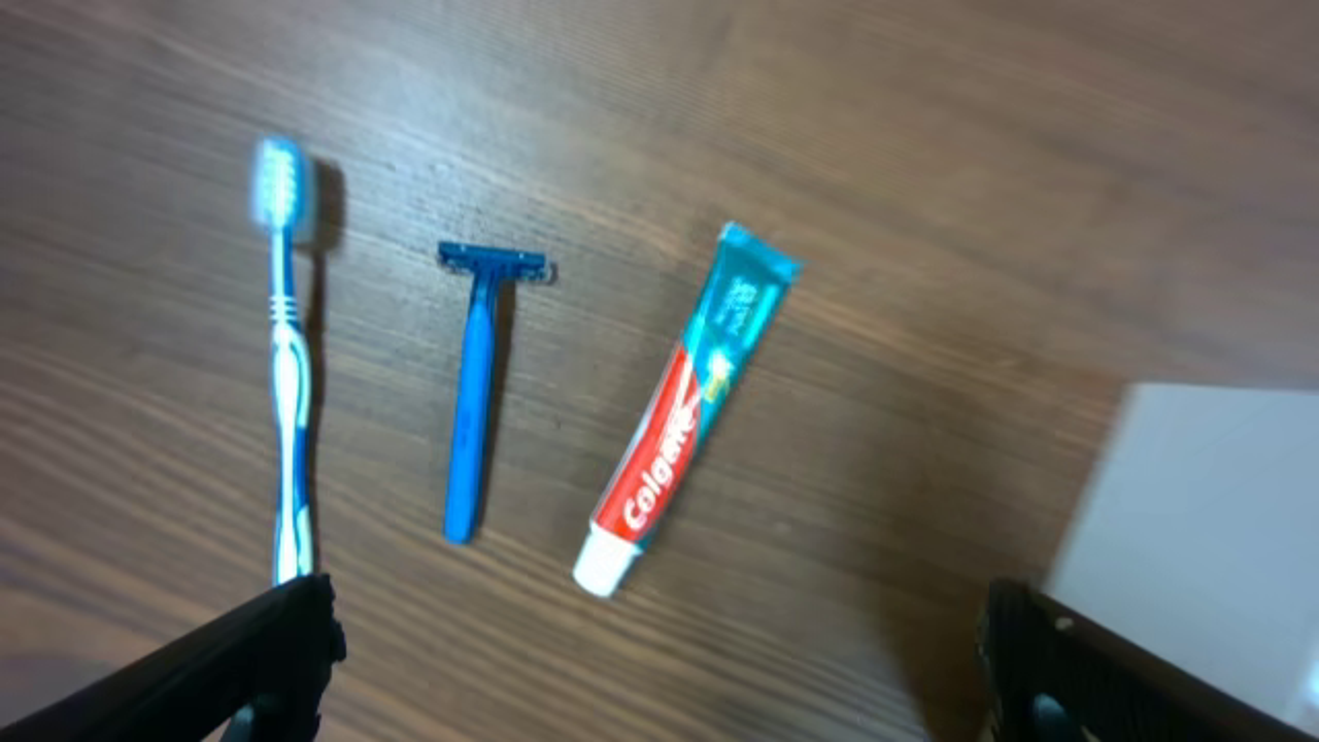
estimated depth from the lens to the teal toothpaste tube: 25.0 centimetres.
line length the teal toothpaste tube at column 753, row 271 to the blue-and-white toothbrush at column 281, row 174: 17.6 centimetres.
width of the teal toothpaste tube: 2.4 centimetres.
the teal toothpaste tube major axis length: 14.5 centimetres.
